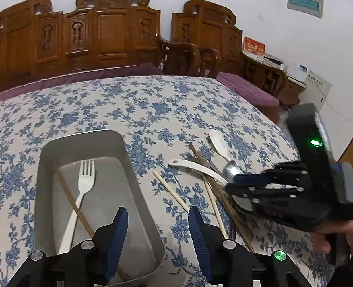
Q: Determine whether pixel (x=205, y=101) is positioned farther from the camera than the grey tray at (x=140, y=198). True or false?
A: True
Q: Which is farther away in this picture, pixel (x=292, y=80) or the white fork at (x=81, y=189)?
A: Looks like pixel (x=292, y=80).
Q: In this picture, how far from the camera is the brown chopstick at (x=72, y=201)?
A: The depth is 7.5 inches.
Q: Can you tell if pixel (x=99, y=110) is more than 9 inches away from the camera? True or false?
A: True
